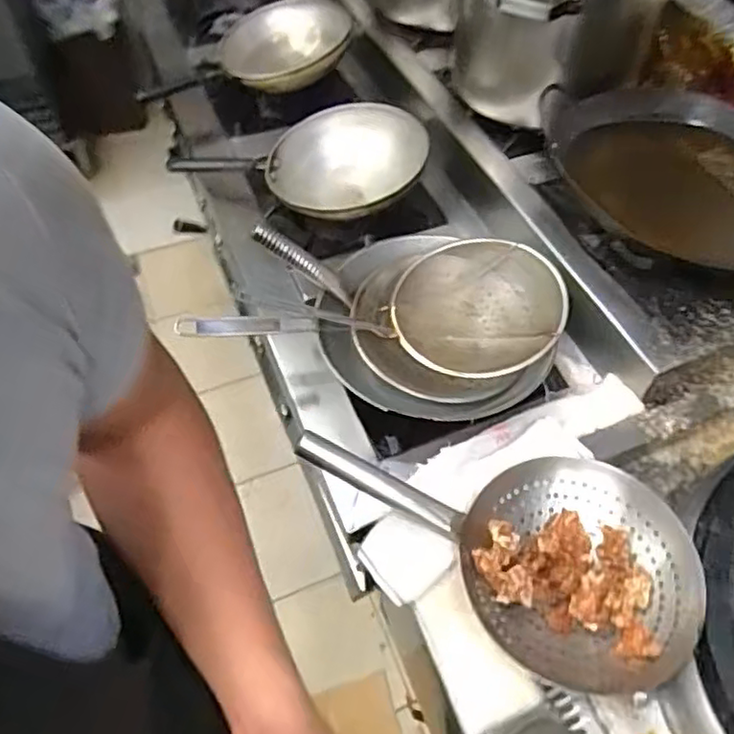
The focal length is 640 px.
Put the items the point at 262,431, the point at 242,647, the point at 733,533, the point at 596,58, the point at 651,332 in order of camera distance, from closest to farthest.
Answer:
the point at 242,647, the point at 733,533, the point at 651,332, the point at 596,58, the point at 262,431

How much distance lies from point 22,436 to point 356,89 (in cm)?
127.8

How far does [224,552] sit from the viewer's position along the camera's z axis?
0.455 m

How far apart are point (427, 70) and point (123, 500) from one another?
1.010 metres

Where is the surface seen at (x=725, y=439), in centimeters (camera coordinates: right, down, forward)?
(48.1, 9.6, 85.9)

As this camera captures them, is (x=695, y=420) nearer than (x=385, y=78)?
Yes

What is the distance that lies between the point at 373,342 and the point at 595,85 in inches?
22.91

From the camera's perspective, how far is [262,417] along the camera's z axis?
140.1 centimetres

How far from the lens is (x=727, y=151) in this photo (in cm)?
97.6

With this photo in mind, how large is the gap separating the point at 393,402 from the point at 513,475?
0.596ft

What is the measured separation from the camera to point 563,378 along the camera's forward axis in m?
0.910

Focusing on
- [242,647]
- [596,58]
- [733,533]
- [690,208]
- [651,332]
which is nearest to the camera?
[242,647]

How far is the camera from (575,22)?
90.4 cm

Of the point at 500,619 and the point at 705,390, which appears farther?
the point at 705,390

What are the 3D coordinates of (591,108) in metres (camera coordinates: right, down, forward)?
(0.342, -0.393, 0.944)

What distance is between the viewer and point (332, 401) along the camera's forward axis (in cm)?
94.3

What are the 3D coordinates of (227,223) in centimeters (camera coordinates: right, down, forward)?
(-25.2, -26.1, 115.8)

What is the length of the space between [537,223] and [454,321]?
8.22 inches

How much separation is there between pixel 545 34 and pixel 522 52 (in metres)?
0.069

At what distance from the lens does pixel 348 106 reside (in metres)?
1.140

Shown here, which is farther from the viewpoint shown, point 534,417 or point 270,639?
point 534,417

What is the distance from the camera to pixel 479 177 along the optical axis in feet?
3.508

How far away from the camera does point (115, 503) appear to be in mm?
447
